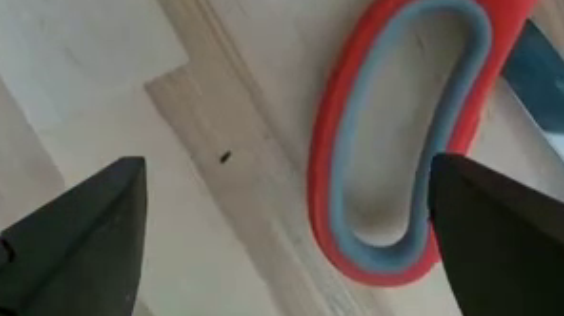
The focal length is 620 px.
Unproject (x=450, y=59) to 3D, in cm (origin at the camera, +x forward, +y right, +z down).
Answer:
(13.5, 3.6, -2.1)

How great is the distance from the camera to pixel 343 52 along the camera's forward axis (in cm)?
13.2

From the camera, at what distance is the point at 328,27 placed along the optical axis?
0.137 m

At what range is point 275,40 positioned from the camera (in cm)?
13.9

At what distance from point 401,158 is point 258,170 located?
0.034 metres

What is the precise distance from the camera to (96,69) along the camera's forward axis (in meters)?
0.142

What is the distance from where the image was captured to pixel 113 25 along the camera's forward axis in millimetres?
138

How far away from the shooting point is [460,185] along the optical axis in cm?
9.7

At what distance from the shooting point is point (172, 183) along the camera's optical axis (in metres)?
0.154

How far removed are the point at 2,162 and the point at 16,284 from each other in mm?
100

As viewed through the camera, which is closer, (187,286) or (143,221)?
(143,221)

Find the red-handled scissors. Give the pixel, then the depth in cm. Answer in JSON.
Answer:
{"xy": [439, 107], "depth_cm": 13.6}

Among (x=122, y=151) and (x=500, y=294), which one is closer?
(x=500, y=294)

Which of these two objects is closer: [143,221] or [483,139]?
[143,221]

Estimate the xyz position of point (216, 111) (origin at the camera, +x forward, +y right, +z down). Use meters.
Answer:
(0.146, -0.016, -0.011)

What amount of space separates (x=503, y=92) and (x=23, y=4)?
0.111 m

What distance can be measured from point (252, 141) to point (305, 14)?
3.3cm

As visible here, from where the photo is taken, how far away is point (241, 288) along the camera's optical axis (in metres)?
0.165
